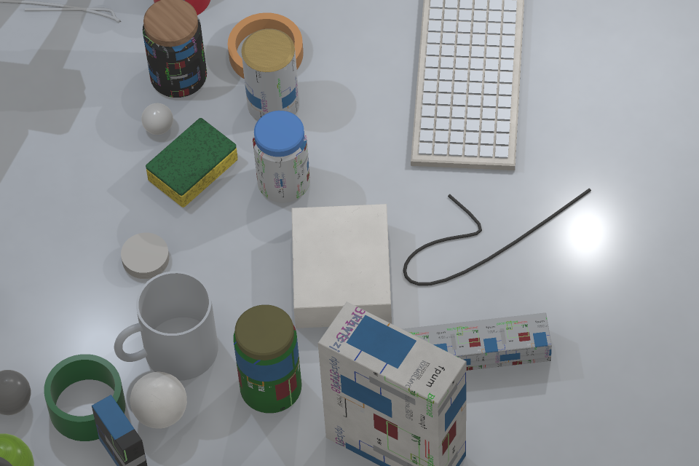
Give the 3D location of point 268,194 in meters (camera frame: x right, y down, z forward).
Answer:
(-0.100, -0.047, 3.443)

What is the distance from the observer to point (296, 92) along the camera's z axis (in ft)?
11.467

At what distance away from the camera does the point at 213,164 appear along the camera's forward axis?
11.316 feet

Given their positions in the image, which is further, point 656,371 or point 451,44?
point 451,44

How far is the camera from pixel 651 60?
11.656 feet

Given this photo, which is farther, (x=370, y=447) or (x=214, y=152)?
(x=214, y=152)

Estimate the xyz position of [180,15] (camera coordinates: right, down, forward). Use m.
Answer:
(-0.209, -0.270, 3.461)

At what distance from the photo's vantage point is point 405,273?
338.9 centimetres

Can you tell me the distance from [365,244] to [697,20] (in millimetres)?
560

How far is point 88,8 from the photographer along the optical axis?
3.623 meters

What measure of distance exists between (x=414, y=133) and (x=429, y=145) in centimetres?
2.8

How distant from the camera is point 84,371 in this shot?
331.2 cm

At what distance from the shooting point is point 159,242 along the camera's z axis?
3.412 meters

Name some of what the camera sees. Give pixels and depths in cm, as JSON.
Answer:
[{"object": "ball", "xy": [13, 392], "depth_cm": 326.7}]

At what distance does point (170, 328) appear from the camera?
11.018 feet

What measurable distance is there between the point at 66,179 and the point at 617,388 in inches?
29.14

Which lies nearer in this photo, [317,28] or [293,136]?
[293,136]

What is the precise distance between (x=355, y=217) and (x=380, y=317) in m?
0.131
